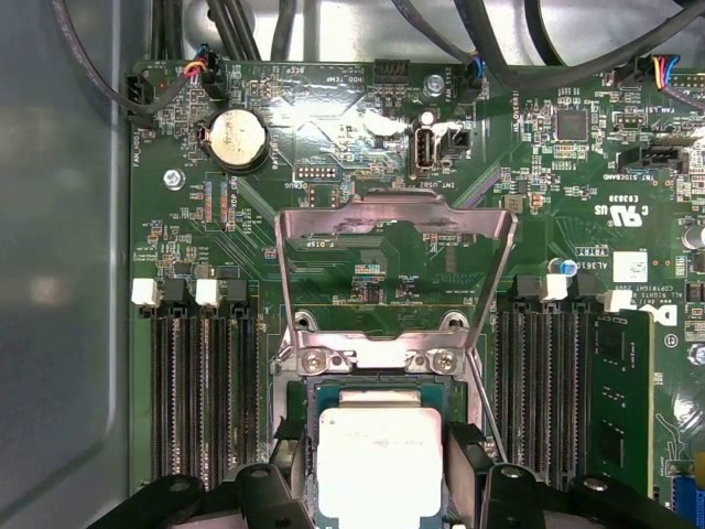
The estimated depth of the spot at column 340, row 355 from the camera is 15 centimetres.
From the viewpoint of this photo, the spot at column 314, row 203 is 16 centimetres away.
The z-distance from the camera to the spot at column 666, row 142 is 16 centimetres.
The spot at column 510, row 150 and the spot at column 458, row 441 differ in depth, and the closer of them is the spot at column 458, row 441.
The depth of the spot at column 161, row 358 is 16 centimetres.
The distance between the lens and the spot at column 614, row 392 is 14 centimetres.
The straight-line distance between the spot at column 314, row 203 and the spot at column 666, row 142 is 13 centimetres.
